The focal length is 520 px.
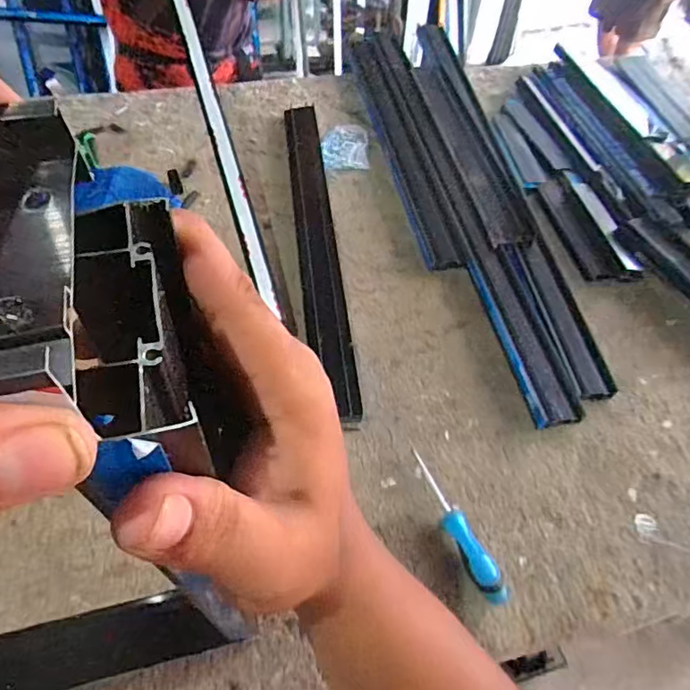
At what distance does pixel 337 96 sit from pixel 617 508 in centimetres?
101.6

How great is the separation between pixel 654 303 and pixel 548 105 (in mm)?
555

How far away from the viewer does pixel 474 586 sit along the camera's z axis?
615 millimetres

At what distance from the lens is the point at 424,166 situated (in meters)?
1.053

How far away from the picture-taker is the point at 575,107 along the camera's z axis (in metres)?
1.128

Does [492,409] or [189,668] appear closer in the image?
[189,668]

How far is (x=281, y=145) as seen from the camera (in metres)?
1.103

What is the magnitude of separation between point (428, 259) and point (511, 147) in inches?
14.82

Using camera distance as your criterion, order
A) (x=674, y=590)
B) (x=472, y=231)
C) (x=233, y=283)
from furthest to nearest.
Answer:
(x=472, y=231) > (x=674, y=590) > (x=233, y=283)

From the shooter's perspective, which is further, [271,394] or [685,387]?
[685,387]

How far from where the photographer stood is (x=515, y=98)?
1190 millimetres

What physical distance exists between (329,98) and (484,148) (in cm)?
37.7

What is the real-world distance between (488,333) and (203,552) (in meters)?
0.755

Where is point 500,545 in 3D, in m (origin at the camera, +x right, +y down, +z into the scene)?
(0.194, 0.251, 0.654)

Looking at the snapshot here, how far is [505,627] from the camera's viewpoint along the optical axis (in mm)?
603

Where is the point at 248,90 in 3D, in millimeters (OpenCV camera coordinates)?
(-222, -583, 1196)

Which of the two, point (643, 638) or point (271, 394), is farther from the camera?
point (643, 638)

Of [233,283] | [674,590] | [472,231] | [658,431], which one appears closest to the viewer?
[233,283]

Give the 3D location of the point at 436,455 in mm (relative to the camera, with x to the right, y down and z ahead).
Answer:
(126, 152, 718)

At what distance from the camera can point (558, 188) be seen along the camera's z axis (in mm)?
1023

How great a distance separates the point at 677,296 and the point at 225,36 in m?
1.114

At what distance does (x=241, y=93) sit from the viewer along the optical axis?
3.902ft

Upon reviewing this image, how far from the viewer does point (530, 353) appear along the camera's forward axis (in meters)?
0.786
